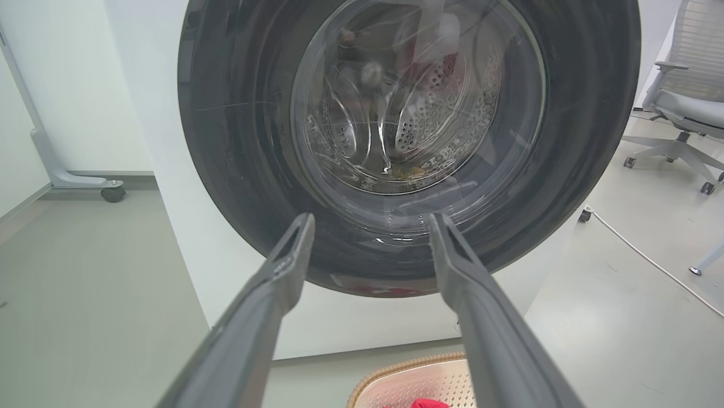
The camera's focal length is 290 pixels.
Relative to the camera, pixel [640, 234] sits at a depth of 115.9 cm.
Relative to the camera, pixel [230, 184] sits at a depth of 34.2 cm.
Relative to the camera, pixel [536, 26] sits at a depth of 30.5 cm.
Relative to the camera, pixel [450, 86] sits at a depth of 37.5 cm.
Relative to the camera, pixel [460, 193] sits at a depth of 42.8 cm.
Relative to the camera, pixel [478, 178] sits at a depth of 42.0 cm.
